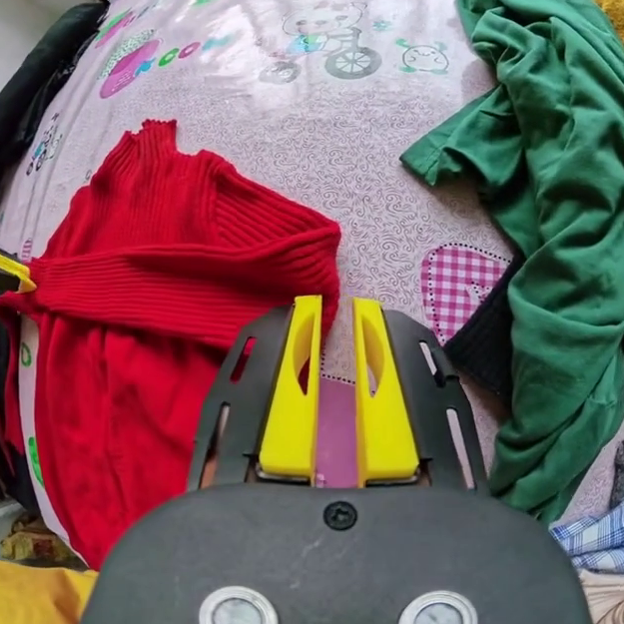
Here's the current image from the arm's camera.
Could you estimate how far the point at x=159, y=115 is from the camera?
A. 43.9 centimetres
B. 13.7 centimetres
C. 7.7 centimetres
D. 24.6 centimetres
D

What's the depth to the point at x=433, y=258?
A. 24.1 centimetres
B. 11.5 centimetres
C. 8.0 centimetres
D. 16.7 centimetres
D

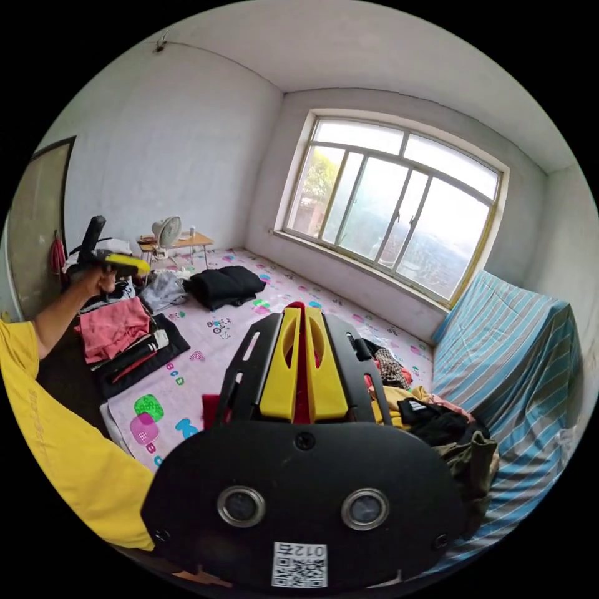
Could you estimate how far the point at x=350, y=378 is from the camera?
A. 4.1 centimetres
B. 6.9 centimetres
B

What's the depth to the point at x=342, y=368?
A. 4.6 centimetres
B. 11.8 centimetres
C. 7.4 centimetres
C

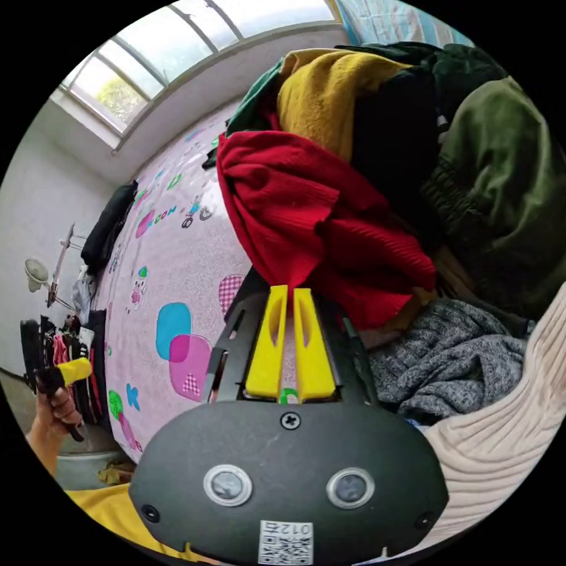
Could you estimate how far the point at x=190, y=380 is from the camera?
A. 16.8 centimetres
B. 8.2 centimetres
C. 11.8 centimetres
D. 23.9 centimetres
D

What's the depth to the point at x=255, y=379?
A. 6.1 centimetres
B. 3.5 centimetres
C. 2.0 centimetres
A

